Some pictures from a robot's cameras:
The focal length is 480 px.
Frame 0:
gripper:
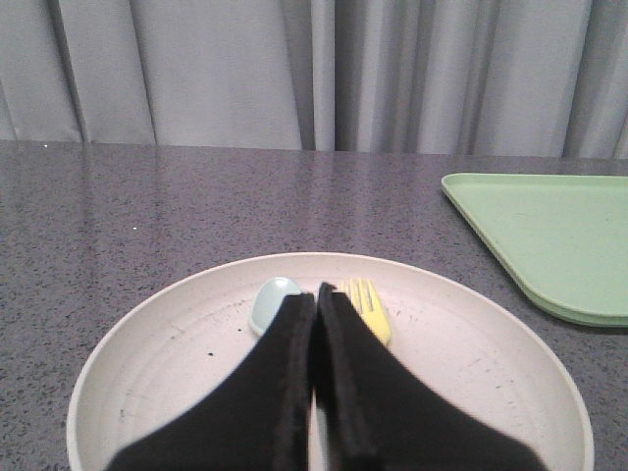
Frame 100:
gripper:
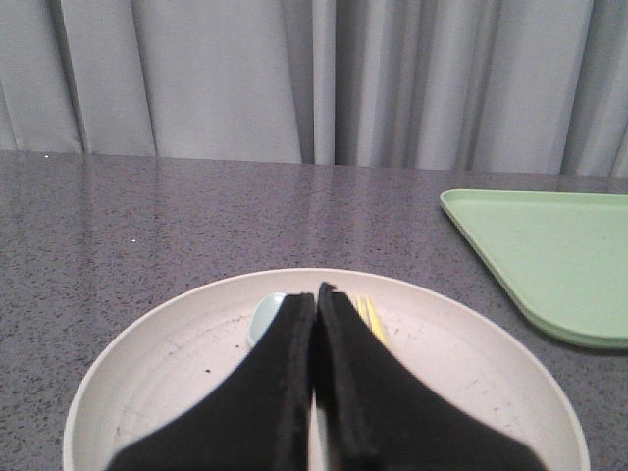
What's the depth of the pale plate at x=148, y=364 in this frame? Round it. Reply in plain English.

9 inches from the camera.

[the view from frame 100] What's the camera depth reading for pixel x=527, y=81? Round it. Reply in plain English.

Depth: 24 inches.

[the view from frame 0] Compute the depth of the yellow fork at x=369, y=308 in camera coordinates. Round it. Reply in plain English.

11 inches, roughly.

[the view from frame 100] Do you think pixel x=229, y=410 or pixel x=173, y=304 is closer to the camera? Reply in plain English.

Pixel x=229, y=410 is in front.

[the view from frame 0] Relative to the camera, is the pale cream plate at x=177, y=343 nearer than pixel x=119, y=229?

Yes

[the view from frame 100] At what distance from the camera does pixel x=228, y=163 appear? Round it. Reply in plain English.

Maybe 25 inches.

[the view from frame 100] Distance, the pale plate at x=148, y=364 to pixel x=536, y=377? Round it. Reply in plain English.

It's about 7 inches.

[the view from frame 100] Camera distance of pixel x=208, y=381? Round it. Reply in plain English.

Its depth is about 9 inches.

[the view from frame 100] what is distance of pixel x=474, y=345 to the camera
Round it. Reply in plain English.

It's about 10 inches away.

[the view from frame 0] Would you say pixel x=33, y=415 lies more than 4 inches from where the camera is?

Yes

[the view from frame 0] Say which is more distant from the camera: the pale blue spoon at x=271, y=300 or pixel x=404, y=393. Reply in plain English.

The pale blue spoon at x=271, y=300 is deeper.

